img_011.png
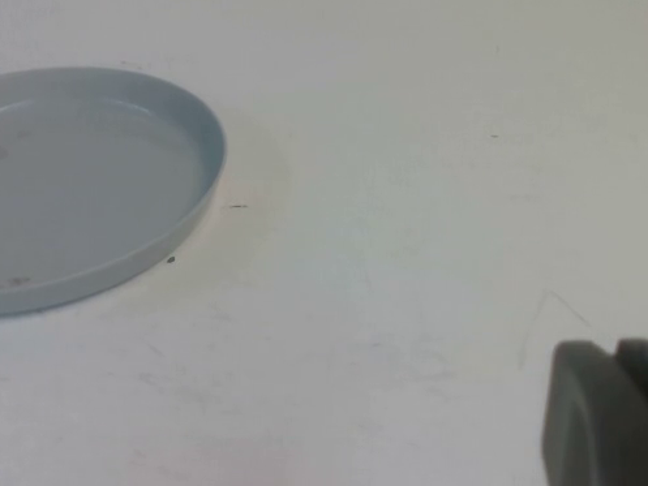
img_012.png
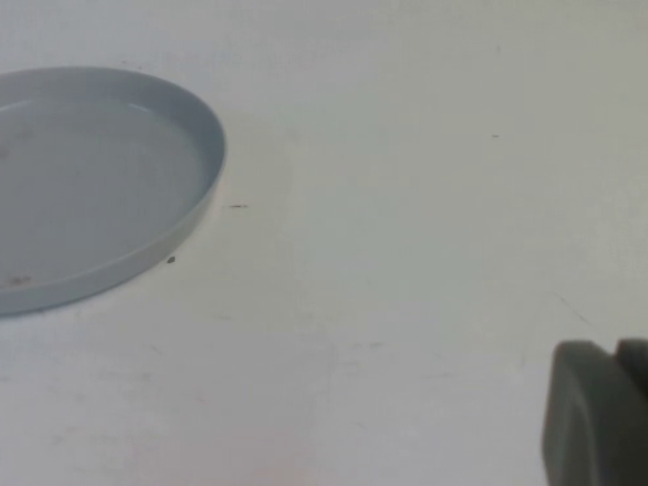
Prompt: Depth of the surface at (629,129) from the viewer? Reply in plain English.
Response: As far as I can tell, the surface at (629,129) is 41.6 centimetres from the camera.

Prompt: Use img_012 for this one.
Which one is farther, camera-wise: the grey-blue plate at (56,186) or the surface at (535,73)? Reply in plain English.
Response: Given the grey-blue plate at (56,186) and the surface at (535,73), the farther one from the lens is the surface at (535,73).

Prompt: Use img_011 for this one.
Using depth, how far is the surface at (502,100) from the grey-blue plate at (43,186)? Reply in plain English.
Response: The estimated distance from the grey-blue plate at (43,186) to the surface at (502,100) is 24.7 centimetres.

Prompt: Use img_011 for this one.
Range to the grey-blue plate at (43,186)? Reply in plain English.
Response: From the lens, the grey-blue plate at (43,186) is about 38.7 centimetres away.

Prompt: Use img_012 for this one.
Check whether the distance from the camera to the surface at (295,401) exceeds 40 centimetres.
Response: No

